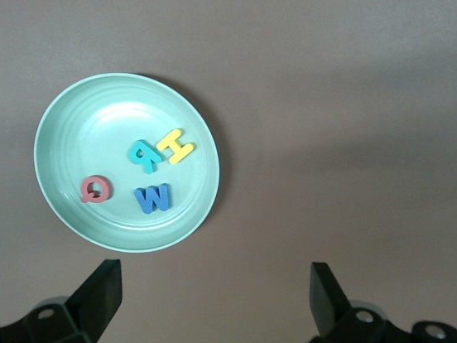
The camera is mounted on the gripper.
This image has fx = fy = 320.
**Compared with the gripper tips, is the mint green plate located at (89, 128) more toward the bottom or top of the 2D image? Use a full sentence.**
The mint green plate located at (89, 128) is nearer the top of the 2D image than the gripper tips.

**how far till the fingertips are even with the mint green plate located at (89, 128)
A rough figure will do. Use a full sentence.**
Measured along the approach axis, the fingertips are short of the mint green plate by 8 inches.

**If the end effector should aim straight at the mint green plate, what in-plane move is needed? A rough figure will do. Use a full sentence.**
To point right at the mint green plate, I need to shift 6 inches left and 3 inches up.

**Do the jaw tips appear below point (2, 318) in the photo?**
No.

